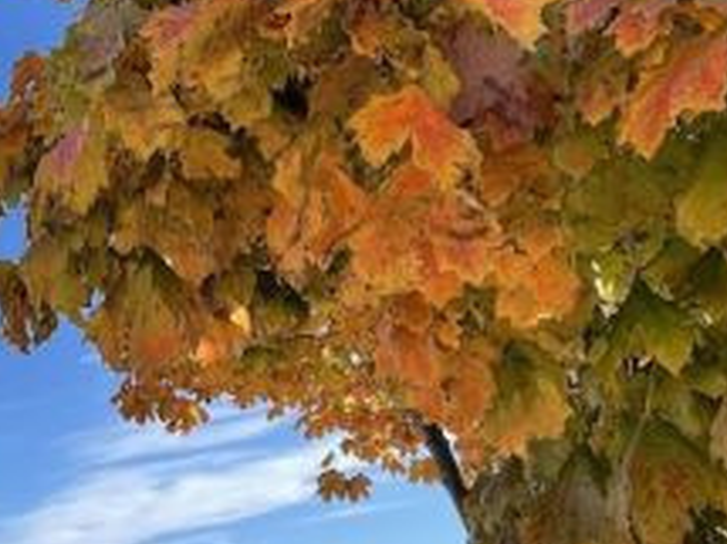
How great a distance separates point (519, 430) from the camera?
2.11 metres

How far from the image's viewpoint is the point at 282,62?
159 centimetres

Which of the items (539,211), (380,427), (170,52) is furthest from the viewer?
(380,427)

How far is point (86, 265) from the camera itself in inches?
73.5

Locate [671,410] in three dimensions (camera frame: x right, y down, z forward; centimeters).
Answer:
(71, 34, 262)

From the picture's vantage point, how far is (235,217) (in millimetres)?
1850

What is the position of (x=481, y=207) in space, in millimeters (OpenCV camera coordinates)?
(158, -86, 1577)

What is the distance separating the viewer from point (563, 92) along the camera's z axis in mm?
1563

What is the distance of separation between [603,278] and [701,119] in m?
0.86

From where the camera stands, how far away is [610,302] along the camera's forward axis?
2801 millimetres

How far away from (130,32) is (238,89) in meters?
0.26

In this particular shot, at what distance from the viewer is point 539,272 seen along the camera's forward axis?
1.75 meters

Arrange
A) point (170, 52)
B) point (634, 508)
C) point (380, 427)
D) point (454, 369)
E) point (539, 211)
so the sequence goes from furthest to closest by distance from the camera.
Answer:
point (380, 427)
point (634, 508)
point (454, 369)
point (539, 211)
point (170, 52)

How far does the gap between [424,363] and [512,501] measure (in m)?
1.32

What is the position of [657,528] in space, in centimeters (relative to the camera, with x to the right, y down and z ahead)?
(65, 59, 244)

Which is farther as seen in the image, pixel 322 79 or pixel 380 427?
pixel 380 427

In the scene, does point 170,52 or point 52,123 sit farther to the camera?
point 52,123

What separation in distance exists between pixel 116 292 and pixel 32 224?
199 mm

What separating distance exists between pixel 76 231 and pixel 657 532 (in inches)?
58.6

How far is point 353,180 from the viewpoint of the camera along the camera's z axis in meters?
1.60

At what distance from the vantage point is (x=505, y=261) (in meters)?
1.66

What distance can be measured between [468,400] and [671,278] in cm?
52

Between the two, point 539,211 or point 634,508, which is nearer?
point 539,211
